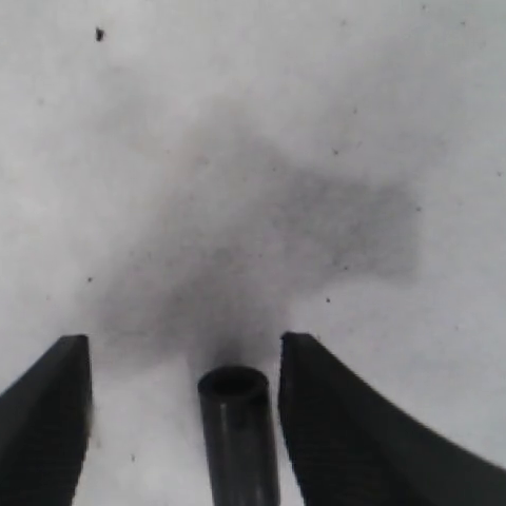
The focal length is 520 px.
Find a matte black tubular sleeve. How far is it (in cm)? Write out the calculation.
Pixel: (238, 436)
Edge pixels: (205, 441), (273, 433)
Size in the image = √((273 - 205)² + (441 - 433)²) = 68 px
Actual size ≈ 1.7 cm
Distance = focal length · actual size / size in the image = 520 · 1.7 / 68 = 13.0 cm
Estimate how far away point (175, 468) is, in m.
0.14
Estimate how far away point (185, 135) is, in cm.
12.5
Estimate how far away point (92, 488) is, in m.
0.14
